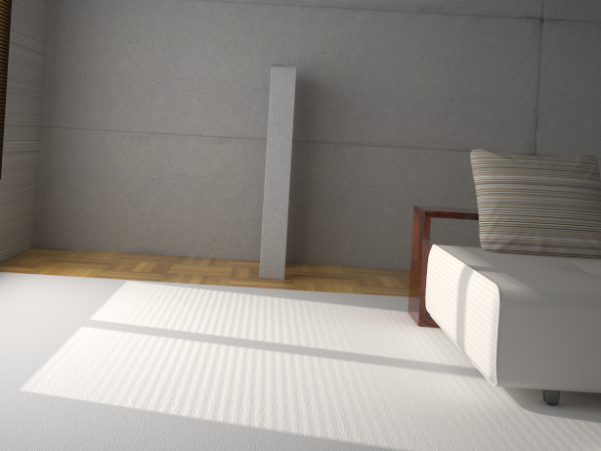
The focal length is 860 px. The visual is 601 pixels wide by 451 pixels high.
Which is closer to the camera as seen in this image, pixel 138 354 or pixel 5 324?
pixel 138 354

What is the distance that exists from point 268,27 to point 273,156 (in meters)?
1.48

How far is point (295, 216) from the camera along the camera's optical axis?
7808mm

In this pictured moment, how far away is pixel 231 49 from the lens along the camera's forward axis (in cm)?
763

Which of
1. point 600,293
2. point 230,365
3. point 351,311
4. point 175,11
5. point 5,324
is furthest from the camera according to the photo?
point 175,11

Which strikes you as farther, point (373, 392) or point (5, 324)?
point (5, 324)

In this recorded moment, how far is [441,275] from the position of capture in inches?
196

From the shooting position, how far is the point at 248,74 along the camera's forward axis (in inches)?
302

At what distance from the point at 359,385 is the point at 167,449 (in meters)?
1.22

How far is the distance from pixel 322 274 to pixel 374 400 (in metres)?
3.44

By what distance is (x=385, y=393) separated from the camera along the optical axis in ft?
13.1

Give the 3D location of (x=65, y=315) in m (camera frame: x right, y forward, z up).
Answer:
(-1.38, 5.10, -0.53)

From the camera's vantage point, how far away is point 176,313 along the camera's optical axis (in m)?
5.37

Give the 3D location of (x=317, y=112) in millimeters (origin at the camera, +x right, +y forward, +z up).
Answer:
(150, 7718, 1008)

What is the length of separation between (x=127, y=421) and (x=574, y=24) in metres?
5.91

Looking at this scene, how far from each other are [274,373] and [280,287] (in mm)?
2373

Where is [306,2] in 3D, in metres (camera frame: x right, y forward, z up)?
(0.06, 7.61, 2.00)

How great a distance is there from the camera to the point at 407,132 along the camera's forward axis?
25.5 feet

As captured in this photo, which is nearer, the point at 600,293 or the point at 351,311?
the point at 600,293

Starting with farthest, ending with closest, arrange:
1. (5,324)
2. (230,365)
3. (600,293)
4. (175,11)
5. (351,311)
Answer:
1. (175,11)
2. (351,311)
3. (5,324)
4. (230,365)
5. (600,293)

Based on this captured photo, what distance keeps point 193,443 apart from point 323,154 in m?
4.81

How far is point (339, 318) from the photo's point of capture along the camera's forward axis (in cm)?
557

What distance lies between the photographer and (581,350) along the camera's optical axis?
3.90 metres
